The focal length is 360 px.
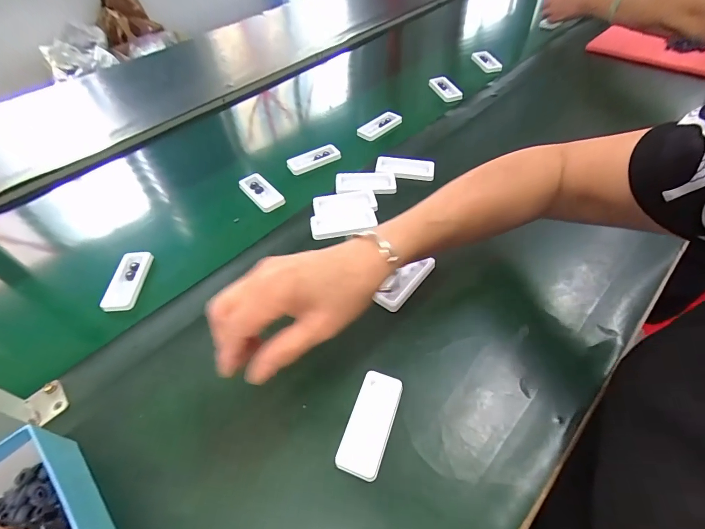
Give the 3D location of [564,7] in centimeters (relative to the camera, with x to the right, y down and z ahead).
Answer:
(47.0, -57.3, 80.1)

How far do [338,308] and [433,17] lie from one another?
1208 millimetres

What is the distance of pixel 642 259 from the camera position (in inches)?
16.34

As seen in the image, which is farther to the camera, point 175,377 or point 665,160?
point 175,377

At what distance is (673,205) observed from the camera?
9.96 inches

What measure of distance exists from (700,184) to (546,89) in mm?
652

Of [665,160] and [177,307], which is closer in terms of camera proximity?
[665,160]

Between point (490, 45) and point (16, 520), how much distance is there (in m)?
1.77

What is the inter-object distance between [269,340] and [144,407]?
0.695 ft

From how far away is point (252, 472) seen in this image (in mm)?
340

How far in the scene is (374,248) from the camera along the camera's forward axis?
261mm

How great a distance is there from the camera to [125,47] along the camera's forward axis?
7.275 ft

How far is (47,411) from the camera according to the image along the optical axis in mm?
342

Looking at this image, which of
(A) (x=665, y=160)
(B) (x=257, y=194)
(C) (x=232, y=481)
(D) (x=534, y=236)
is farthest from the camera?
(B) (x=257, y=194)

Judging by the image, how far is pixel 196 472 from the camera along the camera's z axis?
32.8 centimetres

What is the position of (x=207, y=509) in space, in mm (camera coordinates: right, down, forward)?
(-127, 214, 311)

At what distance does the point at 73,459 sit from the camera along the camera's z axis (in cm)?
30.0

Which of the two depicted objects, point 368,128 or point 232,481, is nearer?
point 232,481

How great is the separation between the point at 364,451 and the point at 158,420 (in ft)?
0.69

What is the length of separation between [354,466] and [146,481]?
0.19 metres

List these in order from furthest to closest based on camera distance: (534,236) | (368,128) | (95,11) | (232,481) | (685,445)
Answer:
(95,11), (368,128), (534,236), (232,481), (685,445)

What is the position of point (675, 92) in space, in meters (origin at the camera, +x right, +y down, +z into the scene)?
(0.751, -0.402, 0.845)

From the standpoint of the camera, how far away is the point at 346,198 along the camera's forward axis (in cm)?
50.6
